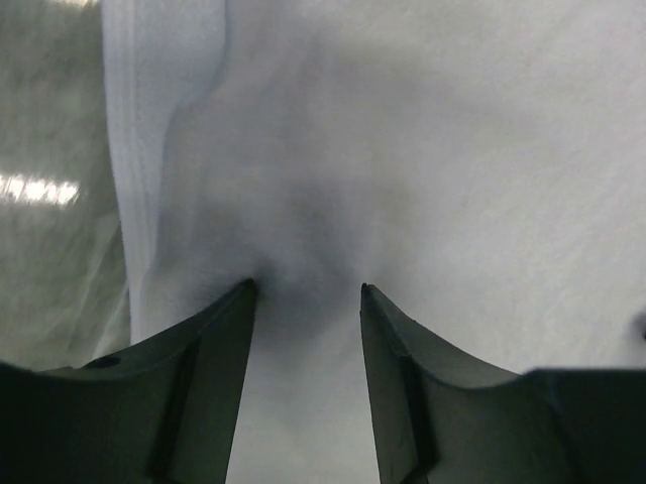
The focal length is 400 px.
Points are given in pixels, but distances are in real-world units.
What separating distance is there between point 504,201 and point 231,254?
121 millimetres

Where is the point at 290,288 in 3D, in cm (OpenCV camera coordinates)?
(-1.2, 1.8, 15.7)

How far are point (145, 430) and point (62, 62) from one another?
9.7 cm

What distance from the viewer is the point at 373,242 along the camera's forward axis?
6.34 inches

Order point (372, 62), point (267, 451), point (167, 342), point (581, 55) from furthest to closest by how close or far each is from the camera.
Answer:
point (267, 451) > point (581, 55) > point (372, 62) > point (167, 342)

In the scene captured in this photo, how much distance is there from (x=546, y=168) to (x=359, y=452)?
6.93 inches

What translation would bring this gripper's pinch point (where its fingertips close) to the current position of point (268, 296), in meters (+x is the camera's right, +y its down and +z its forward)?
(-0.015, 0.003, 0.006)

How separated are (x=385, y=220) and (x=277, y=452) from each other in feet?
0.422

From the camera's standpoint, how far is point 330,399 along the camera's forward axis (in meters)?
0.193

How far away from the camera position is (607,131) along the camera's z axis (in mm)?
182

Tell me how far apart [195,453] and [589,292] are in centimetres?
23.0

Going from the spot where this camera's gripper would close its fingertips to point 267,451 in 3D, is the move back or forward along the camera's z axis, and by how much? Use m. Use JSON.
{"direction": "forward", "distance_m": 0.044}

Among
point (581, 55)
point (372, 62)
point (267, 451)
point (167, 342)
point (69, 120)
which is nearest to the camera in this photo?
point (167, 342)

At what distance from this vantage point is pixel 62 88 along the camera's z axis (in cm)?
10.6

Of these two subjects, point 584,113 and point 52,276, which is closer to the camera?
point 52,276

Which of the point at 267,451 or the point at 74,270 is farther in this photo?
the point at 267,451

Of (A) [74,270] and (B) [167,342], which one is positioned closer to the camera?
(B) [167,342]

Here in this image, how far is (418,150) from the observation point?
15.1 centimetres

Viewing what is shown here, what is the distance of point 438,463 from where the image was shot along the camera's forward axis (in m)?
0.061

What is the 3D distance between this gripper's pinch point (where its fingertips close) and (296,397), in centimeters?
6.5

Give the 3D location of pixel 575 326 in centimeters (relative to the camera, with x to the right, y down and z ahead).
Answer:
(15.3, 4.9, 23.5)

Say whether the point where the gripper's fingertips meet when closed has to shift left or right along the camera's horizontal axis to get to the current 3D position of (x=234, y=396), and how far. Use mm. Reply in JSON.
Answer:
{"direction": "left", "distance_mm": 21}

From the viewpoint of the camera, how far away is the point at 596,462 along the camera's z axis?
29mm

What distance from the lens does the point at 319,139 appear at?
0.446 feet

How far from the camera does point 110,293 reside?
0.134 m

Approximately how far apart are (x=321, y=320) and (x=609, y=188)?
16.0cm

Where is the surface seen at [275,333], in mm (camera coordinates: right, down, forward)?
(-19, 37, 164)
